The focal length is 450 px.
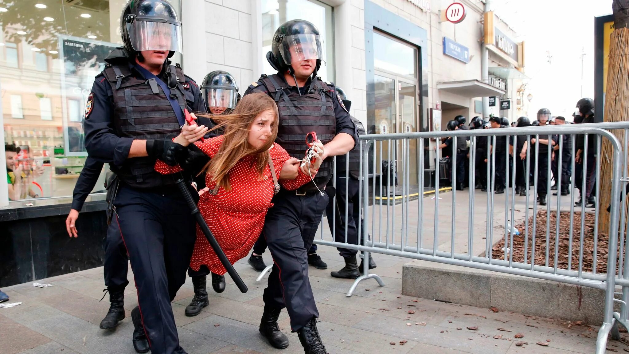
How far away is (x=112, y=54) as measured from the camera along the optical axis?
8.33 ft

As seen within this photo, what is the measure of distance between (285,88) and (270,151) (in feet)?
1.64

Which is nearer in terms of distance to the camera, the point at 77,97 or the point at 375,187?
the point at 375,187

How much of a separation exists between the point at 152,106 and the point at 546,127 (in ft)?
8.04

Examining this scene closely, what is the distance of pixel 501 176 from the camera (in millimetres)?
10961

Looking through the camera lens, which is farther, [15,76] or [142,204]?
[15,76]

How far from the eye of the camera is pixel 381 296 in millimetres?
3785

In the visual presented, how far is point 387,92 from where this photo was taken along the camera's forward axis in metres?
10.8

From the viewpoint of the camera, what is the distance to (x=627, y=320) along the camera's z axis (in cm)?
273

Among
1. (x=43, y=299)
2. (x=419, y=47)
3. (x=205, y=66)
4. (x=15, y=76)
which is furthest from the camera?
(x=419, y=47)

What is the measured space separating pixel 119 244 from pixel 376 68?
8262mm

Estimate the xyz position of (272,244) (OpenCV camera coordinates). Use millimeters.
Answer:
(-233, 376, 2514)

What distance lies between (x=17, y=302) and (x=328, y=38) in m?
6.66

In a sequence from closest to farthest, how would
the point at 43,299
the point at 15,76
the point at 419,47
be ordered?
1. the point at 43,299
2. the point at 15,76
3. the point at 419,47

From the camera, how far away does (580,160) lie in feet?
26.5

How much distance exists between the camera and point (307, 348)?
2.43m

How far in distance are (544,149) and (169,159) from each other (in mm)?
8032

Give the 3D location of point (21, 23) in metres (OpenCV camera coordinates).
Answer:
(-3.18, -1.66, 4.91)

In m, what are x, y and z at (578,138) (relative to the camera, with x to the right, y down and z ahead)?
(4.45, -0.66, 7.64)

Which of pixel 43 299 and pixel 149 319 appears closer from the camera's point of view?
pixel 149 319

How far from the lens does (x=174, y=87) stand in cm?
262

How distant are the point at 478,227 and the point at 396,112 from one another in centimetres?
589

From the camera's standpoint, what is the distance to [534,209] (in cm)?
310
